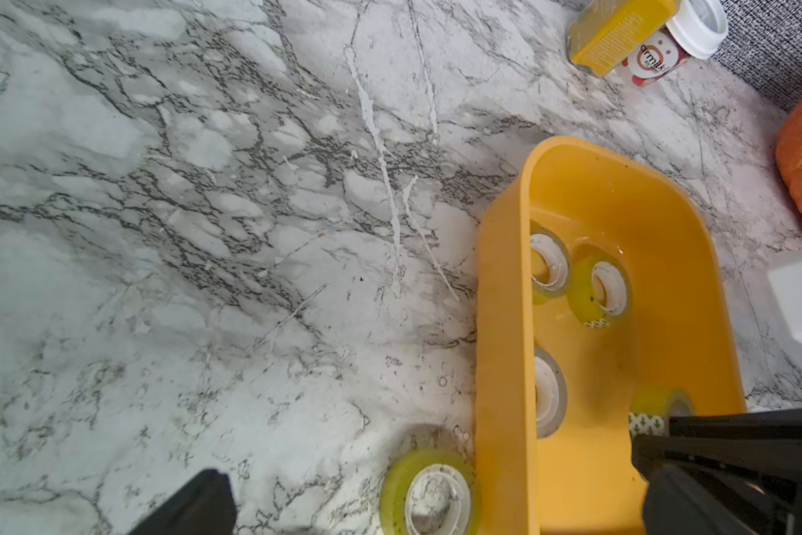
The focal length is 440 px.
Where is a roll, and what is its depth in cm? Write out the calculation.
Position in the image: (391, 512)
Edges: (378, 509), (478, 509)
Size in pixels = 478 - 378 = 100 px
Physical size ≈ 4.8 cm
Depth = focal length · physical size / size in pixels = 440 · 4.8 / 100 = 21.1 cm
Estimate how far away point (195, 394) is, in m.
0.185
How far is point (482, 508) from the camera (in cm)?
21.1
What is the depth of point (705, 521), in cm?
7.6
